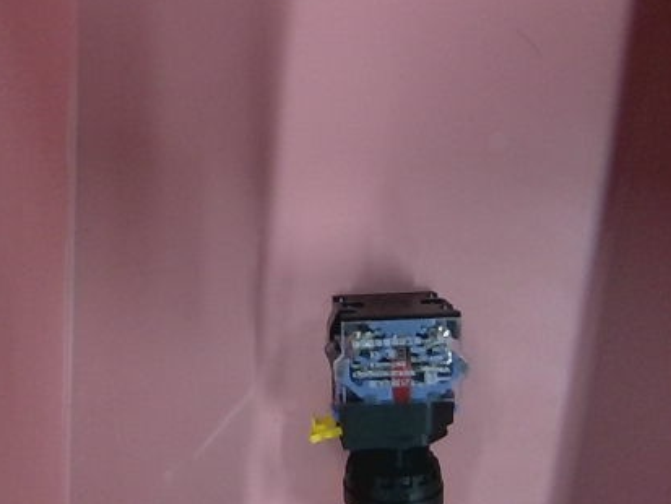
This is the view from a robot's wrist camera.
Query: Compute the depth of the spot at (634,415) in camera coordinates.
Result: 25.0 centimeters from the camera.
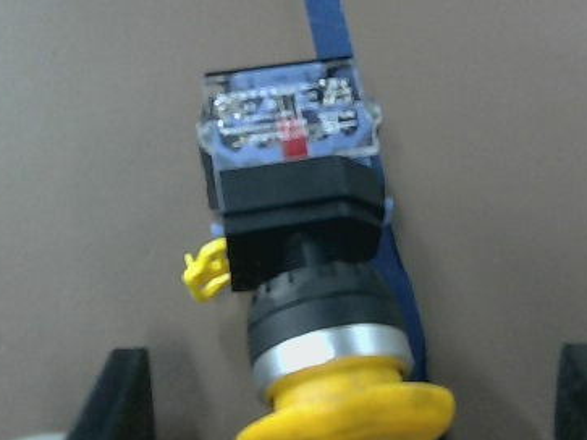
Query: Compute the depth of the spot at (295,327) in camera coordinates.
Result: 13.2 centimeters from the camera.
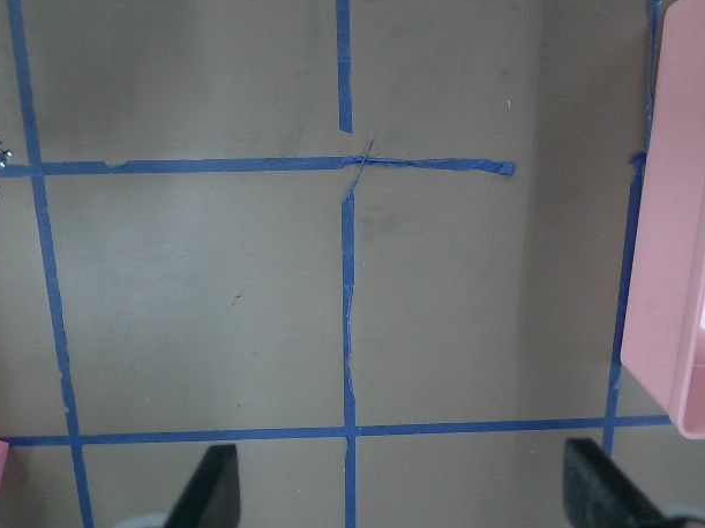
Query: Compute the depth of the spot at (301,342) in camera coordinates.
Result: 45.7 centimeters from the camera.
